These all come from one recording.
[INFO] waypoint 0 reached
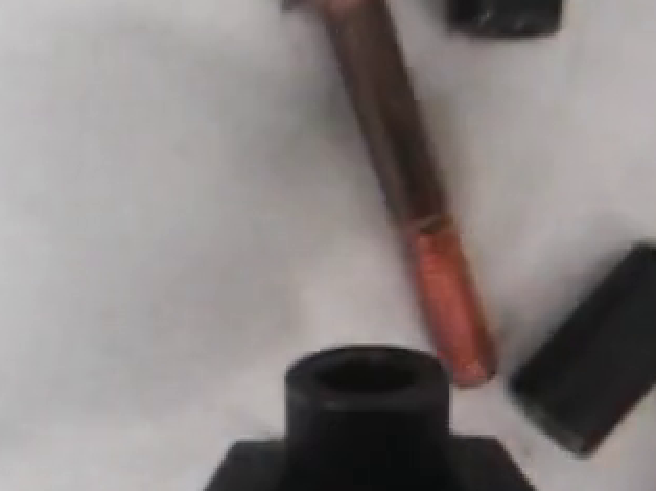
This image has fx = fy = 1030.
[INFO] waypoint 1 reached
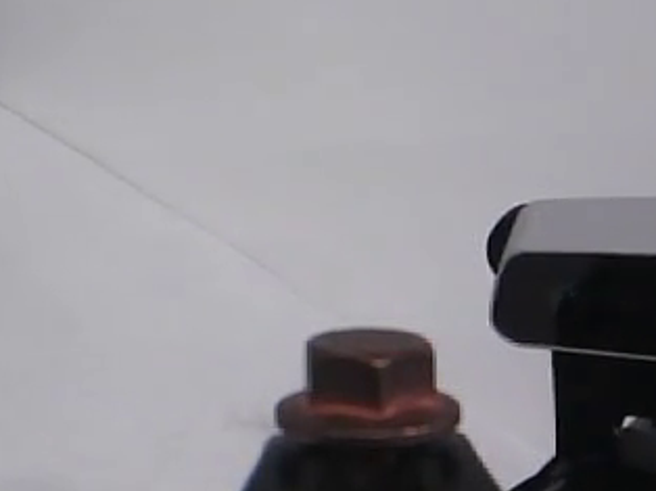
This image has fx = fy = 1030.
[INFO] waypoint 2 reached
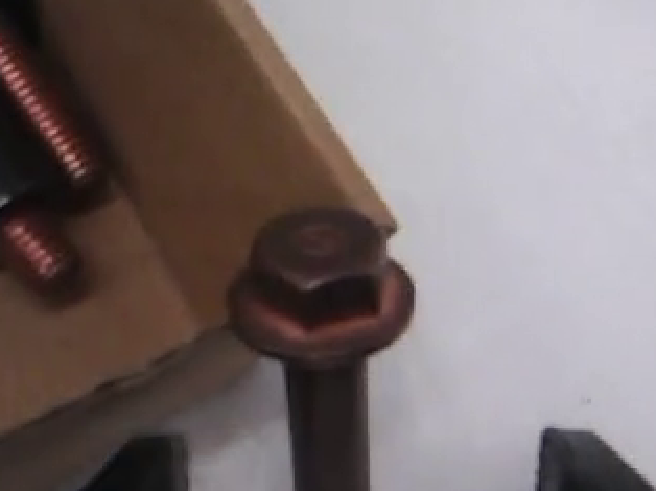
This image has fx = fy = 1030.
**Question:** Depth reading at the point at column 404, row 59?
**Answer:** 8.1 inches

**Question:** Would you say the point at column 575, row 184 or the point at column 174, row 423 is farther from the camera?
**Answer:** The point at column 575, row 184

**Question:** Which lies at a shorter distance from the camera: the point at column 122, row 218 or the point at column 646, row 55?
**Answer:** The point at column 122, row 218

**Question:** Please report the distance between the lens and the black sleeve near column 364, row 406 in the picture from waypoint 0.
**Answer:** 4.0 inches

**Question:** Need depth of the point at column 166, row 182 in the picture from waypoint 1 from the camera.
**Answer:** 30.3 inches

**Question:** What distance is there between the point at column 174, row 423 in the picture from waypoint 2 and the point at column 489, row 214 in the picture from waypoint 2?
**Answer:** 3.0 inches

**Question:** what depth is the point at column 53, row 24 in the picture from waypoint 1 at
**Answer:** 29.4 inches

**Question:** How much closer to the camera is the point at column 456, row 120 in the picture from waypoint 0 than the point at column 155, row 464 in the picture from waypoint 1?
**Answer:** 15.8 inches

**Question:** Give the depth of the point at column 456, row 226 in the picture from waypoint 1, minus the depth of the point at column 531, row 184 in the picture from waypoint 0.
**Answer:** 20.6 inches

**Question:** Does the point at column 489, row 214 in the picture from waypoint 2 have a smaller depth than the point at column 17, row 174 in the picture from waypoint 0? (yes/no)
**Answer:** No

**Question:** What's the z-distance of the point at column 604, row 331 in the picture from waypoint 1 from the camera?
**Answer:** 8.3 inches

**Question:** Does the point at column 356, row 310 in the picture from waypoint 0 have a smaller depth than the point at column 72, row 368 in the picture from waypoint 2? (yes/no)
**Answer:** No

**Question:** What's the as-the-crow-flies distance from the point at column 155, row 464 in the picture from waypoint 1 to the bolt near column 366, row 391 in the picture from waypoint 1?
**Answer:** 19.4 inches

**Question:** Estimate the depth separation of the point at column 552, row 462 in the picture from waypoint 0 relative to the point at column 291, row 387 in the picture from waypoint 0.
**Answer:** 3.3 inches

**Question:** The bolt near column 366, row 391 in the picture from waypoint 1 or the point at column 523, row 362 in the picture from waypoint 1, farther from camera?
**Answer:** The point at column 523, row 362 in the picture from waypoint 1

